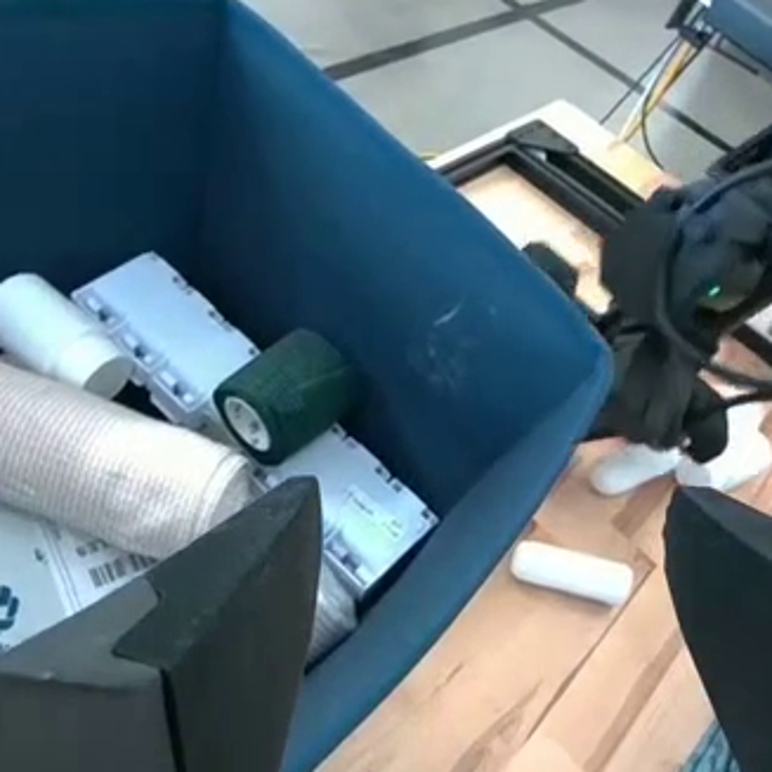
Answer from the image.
How big is the sideways gap from the hand to the gauze roll near (67,447), and which way?
=> Approximately 16.8 cm to the left.
I'd like the distance from the camera to the gauze roll near (67,447).
=> I'd estimate 33.6 cm.
